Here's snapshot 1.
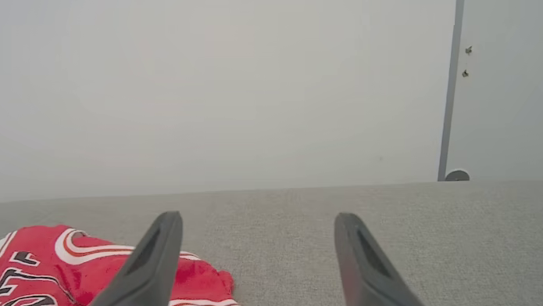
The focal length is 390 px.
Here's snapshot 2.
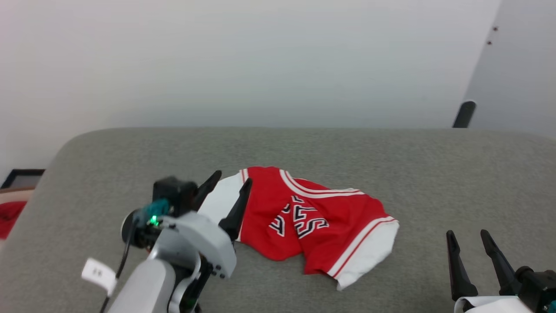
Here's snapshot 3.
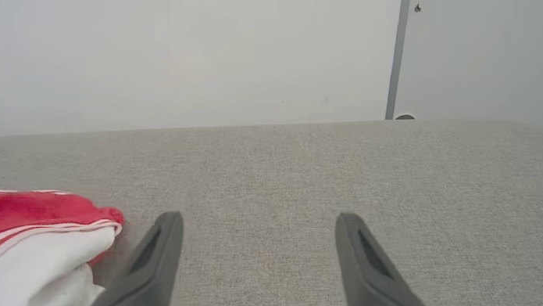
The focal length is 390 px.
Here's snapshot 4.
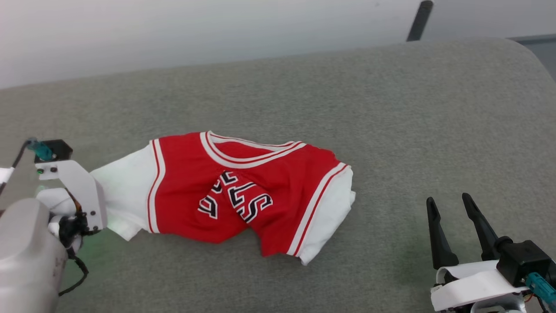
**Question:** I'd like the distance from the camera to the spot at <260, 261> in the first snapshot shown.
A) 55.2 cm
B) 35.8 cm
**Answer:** B) 35.8 cm

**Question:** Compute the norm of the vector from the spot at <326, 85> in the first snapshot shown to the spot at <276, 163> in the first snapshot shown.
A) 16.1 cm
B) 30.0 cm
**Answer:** A) 16.1 cm

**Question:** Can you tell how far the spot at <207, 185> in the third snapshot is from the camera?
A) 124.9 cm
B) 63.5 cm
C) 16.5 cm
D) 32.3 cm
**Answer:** D) 32.3 cm

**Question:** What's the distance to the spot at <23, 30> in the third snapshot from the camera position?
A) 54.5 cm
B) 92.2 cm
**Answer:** A) 54.5 cm

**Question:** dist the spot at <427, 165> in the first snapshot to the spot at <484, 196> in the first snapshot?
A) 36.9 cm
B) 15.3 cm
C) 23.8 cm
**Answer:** C) 23.8 cm

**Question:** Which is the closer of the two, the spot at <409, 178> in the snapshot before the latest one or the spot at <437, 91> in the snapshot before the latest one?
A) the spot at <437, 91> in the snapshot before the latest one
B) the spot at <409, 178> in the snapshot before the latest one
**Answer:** B) the spot at <409, 178> in the snapshot before the latest one

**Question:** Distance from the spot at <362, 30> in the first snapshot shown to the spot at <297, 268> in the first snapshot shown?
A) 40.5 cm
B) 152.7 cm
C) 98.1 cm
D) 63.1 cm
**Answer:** A) 40.5 cm

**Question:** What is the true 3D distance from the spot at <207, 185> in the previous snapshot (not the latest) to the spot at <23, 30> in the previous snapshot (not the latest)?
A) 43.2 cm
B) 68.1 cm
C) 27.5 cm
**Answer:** A) 43.2 cm

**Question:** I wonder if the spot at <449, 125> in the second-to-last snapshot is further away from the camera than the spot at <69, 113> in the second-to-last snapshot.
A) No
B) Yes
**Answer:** A) No

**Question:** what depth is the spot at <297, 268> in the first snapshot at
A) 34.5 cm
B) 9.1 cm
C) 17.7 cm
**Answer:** A) 34.5 cm

